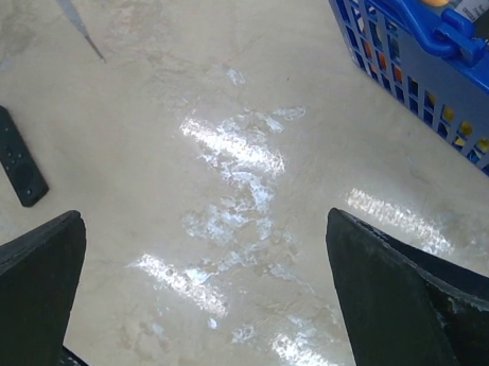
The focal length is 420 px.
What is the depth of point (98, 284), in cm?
45.4
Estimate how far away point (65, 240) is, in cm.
12.8
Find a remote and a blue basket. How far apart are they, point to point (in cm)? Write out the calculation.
Remote: at (28, 183), depth ≈ 50.4 cm
Blue basket: at (471, 119), depth ≈ 26.7 cm
Gap across the image ≈ 39.1 cm
Depth gap = 50.4 − 26.7 = 23.7 cm
Distance = √(gap across the image² + depth gap²) = √(39.1² + 23.7²) = 45.7 cm
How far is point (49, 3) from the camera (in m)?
0.57
